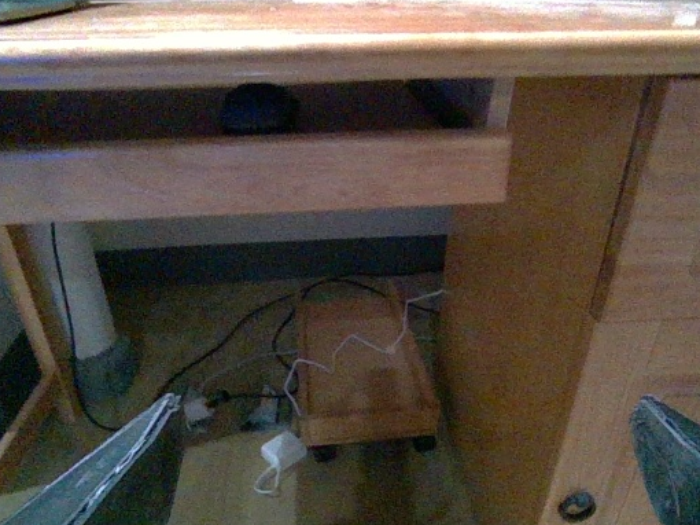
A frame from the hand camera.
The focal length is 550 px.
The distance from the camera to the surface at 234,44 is 308 mm.
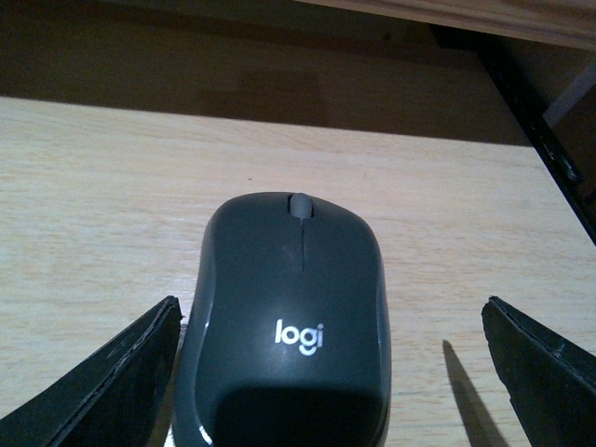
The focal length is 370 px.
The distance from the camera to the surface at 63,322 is 118 mm.
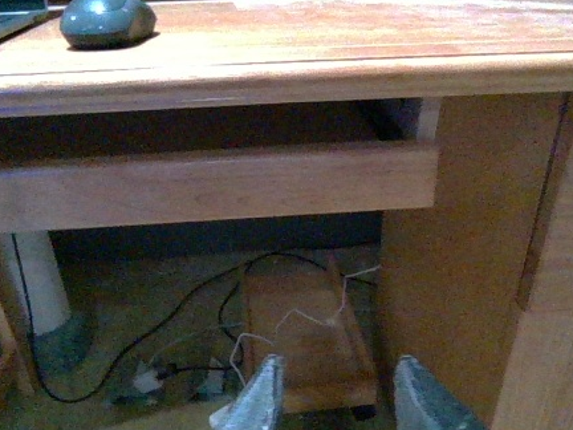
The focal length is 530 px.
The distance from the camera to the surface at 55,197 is 353 mm.
